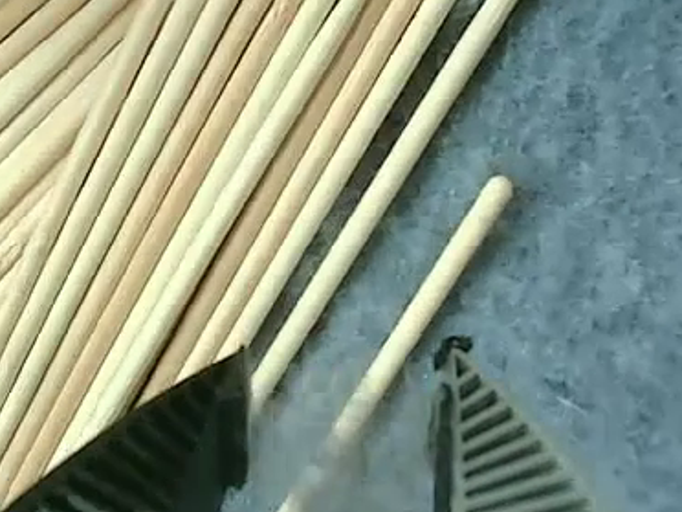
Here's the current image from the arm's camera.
Query: Please tell me the depth of the single loose chopstick at pixel [420, 298] as seen from the camera. A rough figure will do.
Result: Around 18 cm.
Query: Give me the direct distance from the single loose chopstick at pixel [420, 298] to point [644, 307]. A rough figure will do.
Result: About 5 cm, straight-line.
Query: How far away does point [543, 505] sit from the point where this was shot? A rough figure will do.
Result: That's 9 cm.
Query: Point [644, 307] — depth? A rough figure will do.
Result: Its depth is about 18 cm.
